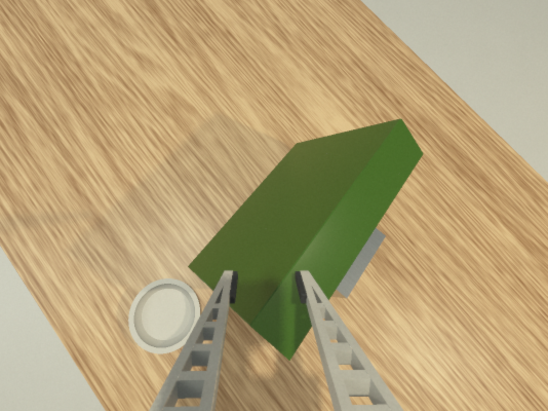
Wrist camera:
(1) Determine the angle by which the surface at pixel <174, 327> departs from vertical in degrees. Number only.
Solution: 90
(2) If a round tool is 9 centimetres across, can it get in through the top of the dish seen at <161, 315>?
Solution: No.
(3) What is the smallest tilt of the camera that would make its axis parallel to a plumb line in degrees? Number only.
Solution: 18
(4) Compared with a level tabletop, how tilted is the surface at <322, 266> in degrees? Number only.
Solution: 25
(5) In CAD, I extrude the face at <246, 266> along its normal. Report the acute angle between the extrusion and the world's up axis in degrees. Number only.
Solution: 65
